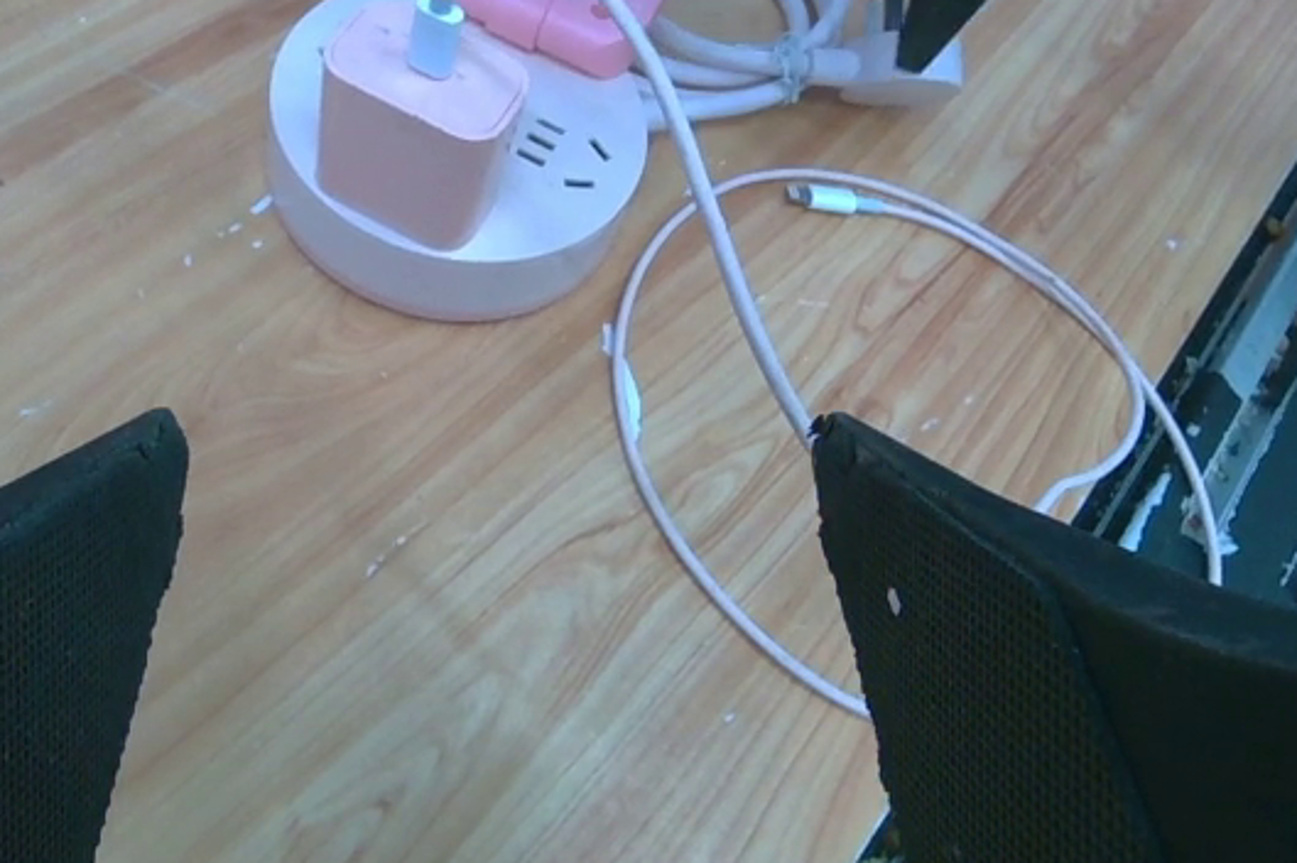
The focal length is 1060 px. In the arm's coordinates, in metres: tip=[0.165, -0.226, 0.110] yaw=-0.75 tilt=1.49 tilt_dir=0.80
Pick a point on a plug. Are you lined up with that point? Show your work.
Plug: pixel (413, 150)
Spot straight below the gripper: (418, 648)
Gap right in the picture ~ -0.013 m
Gap up in the picture ~ 0.086 m
Picture right, in the arm's axes = (cos(yaw), sin(yaw)) = (cos(-0.75), sin(-0.75)) = (0.732, -0.682)
Picture up, in the arm's axes = (-sin(yaw), cos(yaw)) = (0.682, 0.732)
Move = gap right * picture right + gap up * picture up = -0.013 * (0.732, -0.682) + 0.086 * (0.682, 0.732) = (0.049, 0.072) m
Goal = tip + move = (0.165, -0.226) + (0.049, 0.072) = (0.214, -0.154) m
Length of the move = sqrt(0.049**2 + 0.072**2) = 0.087 m
Lined up (within 0.02 m)? 0.087 >= 0.02, so no
